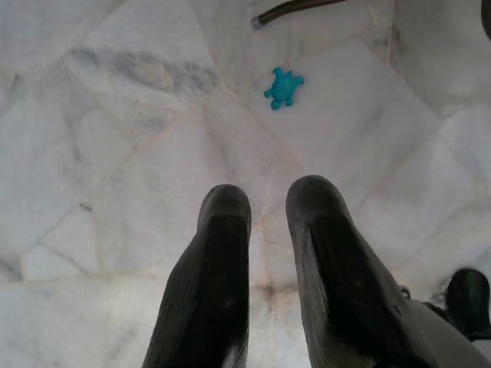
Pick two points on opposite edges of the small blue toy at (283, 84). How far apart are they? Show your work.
Real size ≈ 9.2 cm
Opposite edges: (272, 108), (290, 71)
Size in the image = √((290 - 272)² + (108 - 71)²) = 41 px
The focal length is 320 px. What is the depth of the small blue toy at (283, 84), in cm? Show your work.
Distance from the camera = focal length × real size / size in the image = 320 × 9.2 / 41 = 71.8 cm
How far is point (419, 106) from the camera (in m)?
0.673
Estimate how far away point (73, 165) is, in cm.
78.9
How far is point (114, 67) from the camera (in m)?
0.789
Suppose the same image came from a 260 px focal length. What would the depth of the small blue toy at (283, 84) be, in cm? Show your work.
Distance from the camera = focal length × real size / size in the image = 260 × 9.2 / 41 = 58.3 cm
